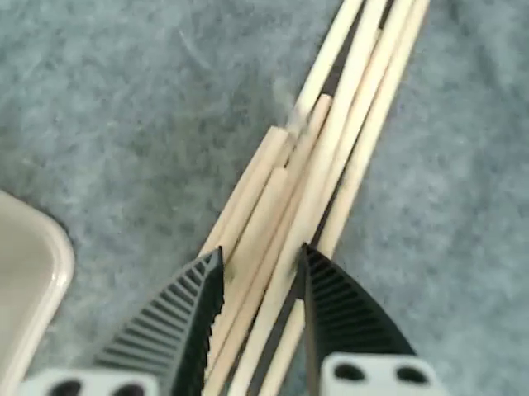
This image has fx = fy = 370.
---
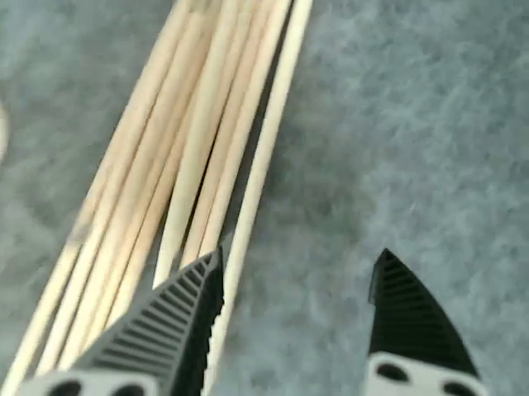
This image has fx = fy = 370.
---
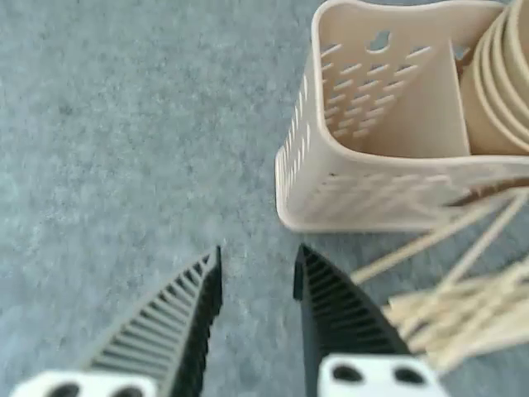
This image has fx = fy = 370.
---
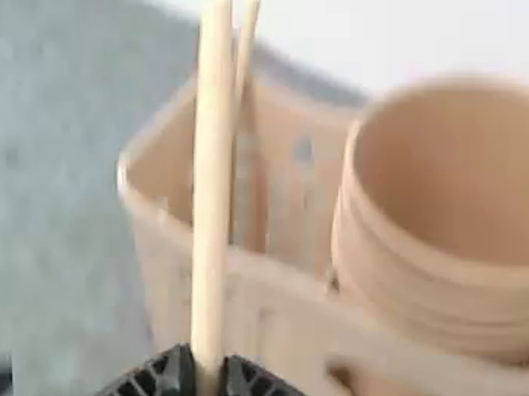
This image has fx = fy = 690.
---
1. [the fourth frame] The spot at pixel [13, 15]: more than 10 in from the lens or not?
yes
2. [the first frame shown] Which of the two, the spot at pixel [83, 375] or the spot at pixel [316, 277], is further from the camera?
the spot at pixel [316, 277]
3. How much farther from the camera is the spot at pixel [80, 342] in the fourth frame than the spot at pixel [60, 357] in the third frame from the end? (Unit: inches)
9.4 in
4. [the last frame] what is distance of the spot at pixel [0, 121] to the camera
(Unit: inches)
approx. 19.9 in
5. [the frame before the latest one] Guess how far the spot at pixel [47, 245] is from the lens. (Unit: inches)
approx. 10.2 in
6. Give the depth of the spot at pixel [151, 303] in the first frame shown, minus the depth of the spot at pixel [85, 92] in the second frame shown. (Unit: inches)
-1.4 in
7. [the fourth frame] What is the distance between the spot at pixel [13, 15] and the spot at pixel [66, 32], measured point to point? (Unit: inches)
approx. 2.1 in
